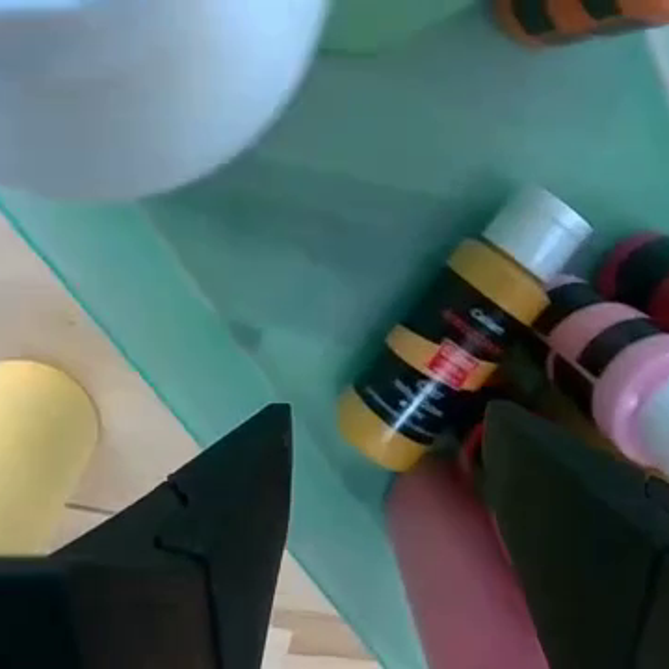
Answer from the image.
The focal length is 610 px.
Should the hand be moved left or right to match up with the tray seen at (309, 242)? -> Left
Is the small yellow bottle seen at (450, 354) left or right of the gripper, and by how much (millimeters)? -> Right 21 millimeters
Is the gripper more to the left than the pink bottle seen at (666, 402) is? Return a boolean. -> True
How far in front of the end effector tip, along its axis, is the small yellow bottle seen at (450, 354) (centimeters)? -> Approx. 7.5 centimeters
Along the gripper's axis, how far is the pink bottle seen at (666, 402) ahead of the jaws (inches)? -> Approx. 1.1 inches
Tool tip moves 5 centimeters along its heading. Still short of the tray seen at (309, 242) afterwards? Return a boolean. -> True
